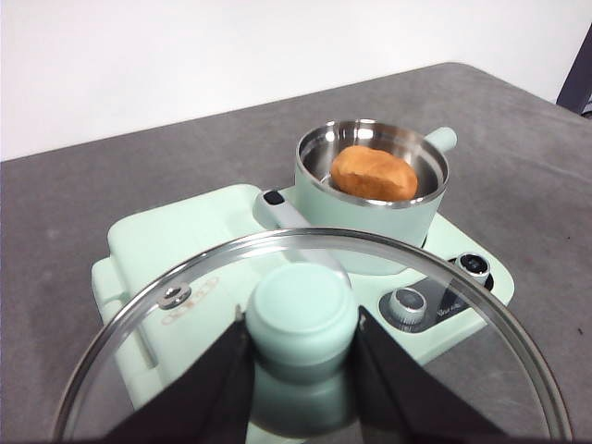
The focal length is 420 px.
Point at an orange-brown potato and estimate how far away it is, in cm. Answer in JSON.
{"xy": [374, 173], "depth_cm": 41.8}
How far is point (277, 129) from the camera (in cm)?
74.1
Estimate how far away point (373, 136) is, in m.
0.491
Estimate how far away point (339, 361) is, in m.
0.107
